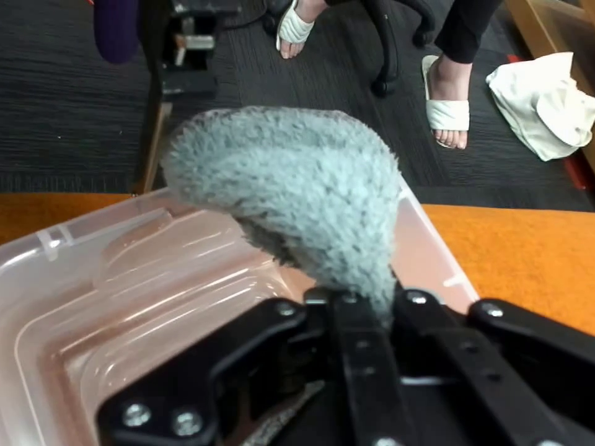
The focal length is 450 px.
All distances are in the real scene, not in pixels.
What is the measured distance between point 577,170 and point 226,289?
5.581ft

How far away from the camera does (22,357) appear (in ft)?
0.80

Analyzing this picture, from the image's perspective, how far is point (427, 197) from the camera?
1264 mm

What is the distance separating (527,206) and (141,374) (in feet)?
4.64

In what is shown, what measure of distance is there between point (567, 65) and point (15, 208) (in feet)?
5.65

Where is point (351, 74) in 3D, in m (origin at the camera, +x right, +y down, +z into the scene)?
(0.158, -0.439, 1.350)

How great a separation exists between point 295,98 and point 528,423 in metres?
1.19

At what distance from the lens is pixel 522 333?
11.3cm

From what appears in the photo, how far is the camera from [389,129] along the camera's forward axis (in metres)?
1.31

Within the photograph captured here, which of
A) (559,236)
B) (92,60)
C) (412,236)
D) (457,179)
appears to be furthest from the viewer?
(457,179)

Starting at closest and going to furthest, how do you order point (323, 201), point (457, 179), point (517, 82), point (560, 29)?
point (323, 201) → point (457, 179) → point (517, 82) → point (560, 29)

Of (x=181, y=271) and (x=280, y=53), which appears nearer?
(x=181, y=271)

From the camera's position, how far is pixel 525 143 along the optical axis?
5.218 feet

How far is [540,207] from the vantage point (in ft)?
4.84

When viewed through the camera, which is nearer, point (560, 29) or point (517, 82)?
point (517, 82)

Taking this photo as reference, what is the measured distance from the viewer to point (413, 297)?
13.0 centimetres

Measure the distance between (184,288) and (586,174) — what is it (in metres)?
1.75

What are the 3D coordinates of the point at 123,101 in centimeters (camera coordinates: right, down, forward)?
(-38.3, -26.7, 98.7)

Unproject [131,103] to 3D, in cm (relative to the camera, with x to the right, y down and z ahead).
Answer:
(-36.9, -26.5, 99.6)

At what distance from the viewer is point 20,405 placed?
22.8 centimetres

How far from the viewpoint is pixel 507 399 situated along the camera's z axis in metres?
0.08

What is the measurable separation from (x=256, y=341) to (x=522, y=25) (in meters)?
2.04

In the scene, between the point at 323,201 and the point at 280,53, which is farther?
the point at 280,53
